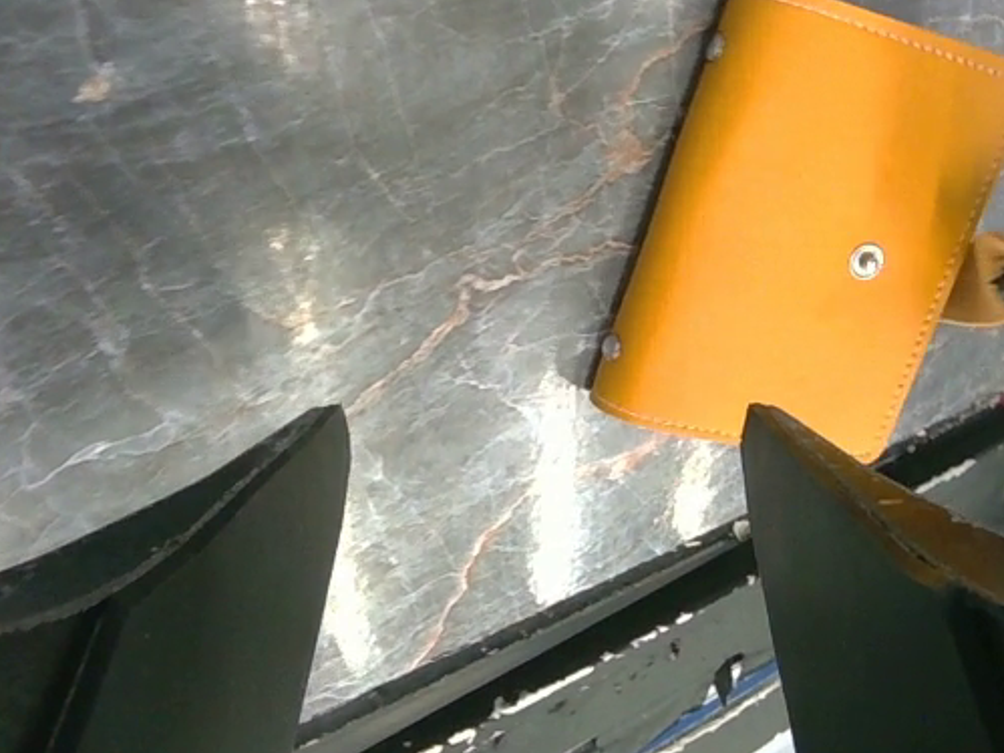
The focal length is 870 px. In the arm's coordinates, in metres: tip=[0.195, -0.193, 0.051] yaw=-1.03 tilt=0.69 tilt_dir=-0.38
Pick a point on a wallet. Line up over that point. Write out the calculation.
Wallet: pixel (852, 119)
Where the gripper would land: (425, 318)
Gap right in the picture ≈ 0.092 m
Gap up in the picture ≈ 0.035 m
Picture right, in the arm's axes = (cos(yaw), sin(yaw)) = (cos(-1.03), sin(-1.03)) = (0.515, -0.857)
Picture up, in the arm's axes = (-sin(yaw), cos(yaw)) = (0.857, 0.515)
Move = gap right * picture right + gap up * picture up = 0.092 * (0.515, -0.857) + 0.035 * (0.857, 0.515) = (0.077, -0.061) m
New position = tip + move = (0.195, -0.193) + (0.077, -0.061) = (0.272, -0.254) m
Length of the move = sqrt(0.077^2 + (-0.061)^2) = 0.098 m
Lined up already (within 0.02 m)? 0.098 >= 0.02, so no
